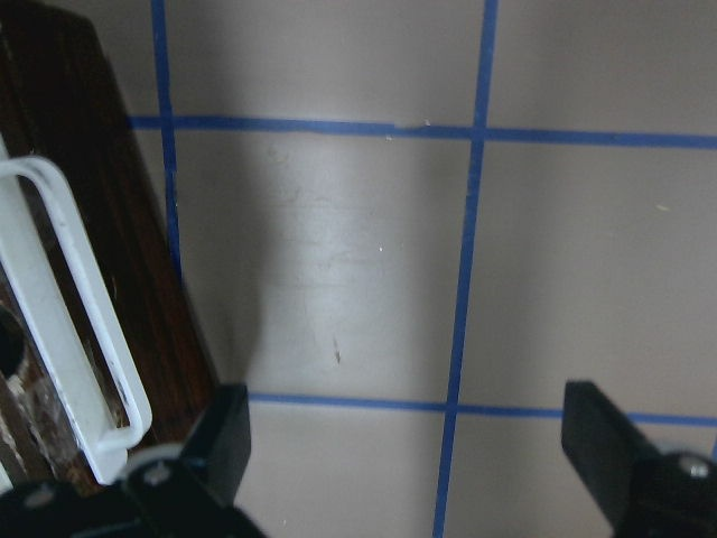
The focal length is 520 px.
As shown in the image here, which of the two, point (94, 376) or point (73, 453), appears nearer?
point (73, 453)

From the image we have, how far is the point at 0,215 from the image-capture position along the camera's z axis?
251 millimetres

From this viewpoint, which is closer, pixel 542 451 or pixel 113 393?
pixel 113 393

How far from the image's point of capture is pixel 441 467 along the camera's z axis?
1.579 ft

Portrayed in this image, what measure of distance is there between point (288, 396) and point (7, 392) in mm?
249

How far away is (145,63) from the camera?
1.242 ft

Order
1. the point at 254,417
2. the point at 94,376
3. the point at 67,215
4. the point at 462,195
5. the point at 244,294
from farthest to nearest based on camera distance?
1. the point at 254,417
2. the point at 244,294
3. the point at 462,195
4. the point at 94,376
5. the point at 67,215

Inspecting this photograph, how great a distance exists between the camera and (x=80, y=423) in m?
0.275

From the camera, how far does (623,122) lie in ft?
1.249

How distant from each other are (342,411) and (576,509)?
24.0 centimetres

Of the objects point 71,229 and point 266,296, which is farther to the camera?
point 266,296

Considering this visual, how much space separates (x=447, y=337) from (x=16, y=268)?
12.10 inches

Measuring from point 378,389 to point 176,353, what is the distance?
0.172 metres

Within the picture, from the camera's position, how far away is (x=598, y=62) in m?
0.369

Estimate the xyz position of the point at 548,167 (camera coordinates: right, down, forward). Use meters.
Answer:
(0.135, -0.075, 0.393)

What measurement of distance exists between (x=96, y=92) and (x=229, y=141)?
9.2 centimetres

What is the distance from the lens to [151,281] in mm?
373

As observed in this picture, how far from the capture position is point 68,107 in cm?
32.4

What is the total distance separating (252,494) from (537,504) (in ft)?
0.880

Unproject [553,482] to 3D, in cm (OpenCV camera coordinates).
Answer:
(17.1, 19.8, 48.1)

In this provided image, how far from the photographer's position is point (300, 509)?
19.78 inches

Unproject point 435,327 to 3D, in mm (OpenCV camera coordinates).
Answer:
(56, 51, 437)

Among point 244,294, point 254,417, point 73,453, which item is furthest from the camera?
point 254,417
